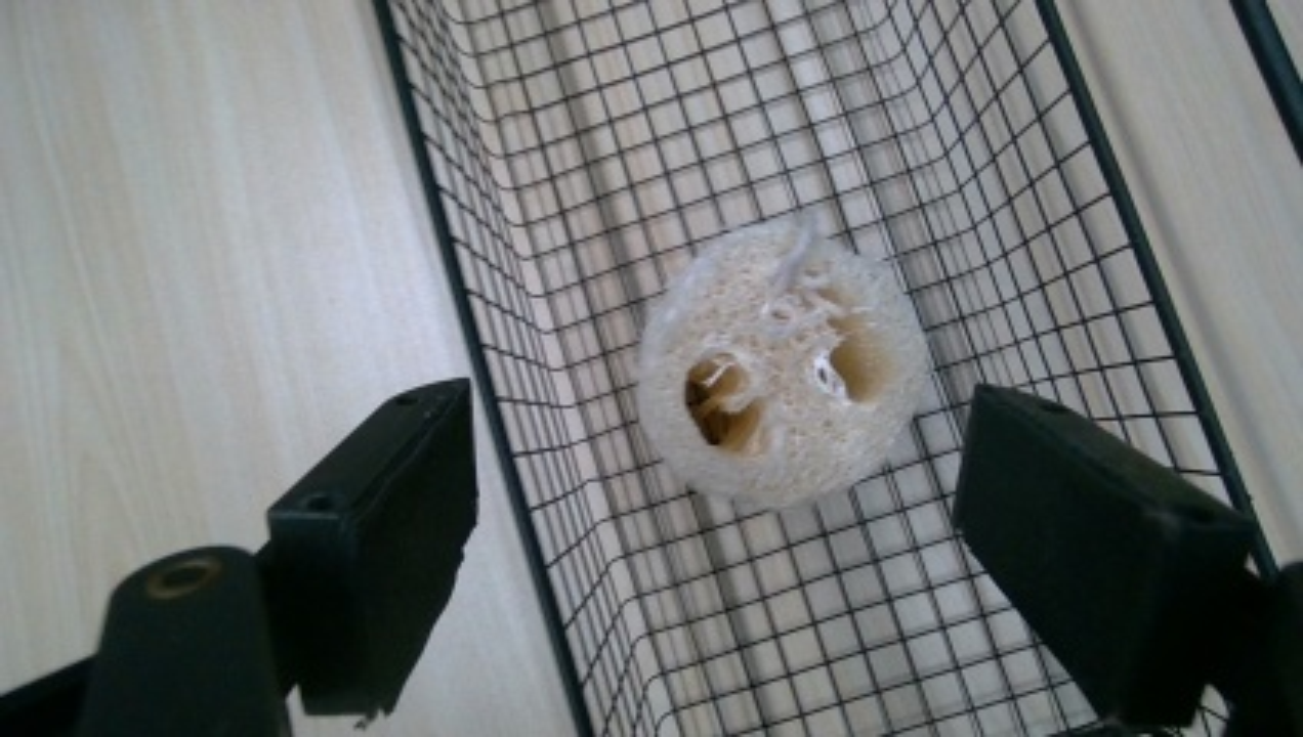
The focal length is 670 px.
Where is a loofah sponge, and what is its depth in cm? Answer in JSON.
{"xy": [785, 351], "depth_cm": 14.2}
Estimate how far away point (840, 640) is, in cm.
21.4
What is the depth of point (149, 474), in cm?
23.7
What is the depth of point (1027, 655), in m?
0.209
